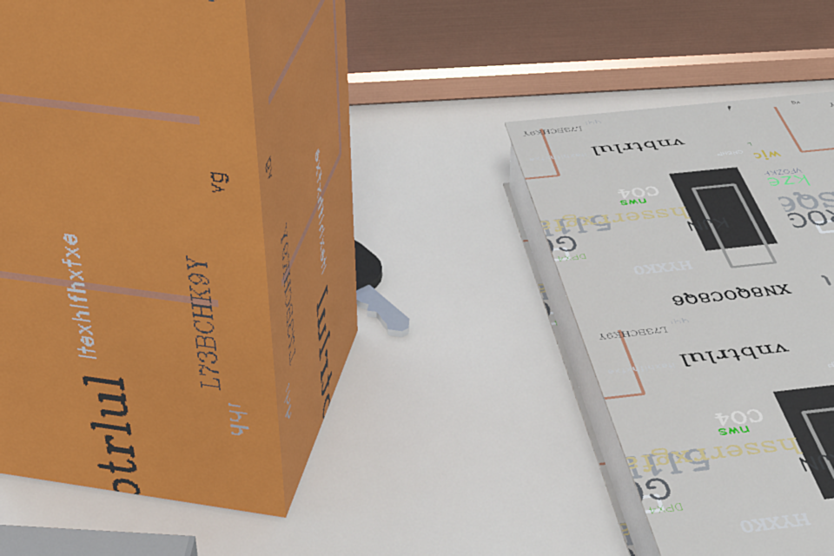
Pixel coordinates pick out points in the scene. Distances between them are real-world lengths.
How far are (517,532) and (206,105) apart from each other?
0.435 feet

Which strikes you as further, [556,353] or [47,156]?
[556,353]

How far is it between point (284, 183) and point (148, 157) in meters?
0.032

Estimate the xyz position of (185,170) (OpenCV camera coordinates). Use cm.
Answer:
(-4.7, -2.2, 35.4)

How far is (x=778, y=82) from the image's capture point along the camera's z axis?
56.5 centimetres

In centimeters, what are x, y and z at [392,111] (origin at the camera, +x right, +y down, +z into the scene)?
(-0.8, -5.3, 55.3)

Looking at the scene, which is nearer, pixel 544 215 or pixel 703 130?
pixel 544 215

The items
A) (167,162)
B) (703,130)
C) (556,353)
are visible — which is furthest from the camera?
(703,130)

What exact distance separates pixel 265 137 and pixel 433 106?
0.685 feet

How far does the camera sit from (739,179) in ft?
1.582

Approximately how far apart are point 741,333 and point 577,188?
7.2 cm

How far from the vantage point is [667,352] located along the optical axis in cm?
42.4

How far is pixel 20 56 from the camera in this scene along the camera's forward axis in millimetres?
345

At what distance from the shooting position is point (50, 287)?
1.254 feet

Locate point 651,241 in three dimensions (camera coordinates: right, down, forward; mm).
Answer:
(63, -10, 460)

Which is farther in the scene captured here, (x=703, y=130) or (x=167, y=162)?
(x=703, y=130)

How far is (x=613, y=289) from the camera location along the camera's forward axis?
44.4 centimetres

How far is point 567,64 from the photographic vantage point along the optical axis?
553mm

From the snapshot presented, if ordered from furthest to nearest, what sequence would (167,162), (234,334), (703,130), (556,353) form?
(703,130) > (556,353) > (234,334) > (167,162)

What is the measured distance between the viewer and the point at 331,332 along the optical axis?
435mm

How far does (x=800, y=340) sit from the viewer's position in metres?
0.428

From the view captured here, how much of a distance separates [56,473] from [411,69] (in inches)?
7.63

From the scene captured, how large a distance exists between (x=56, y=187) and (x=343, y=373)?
0.115 meters
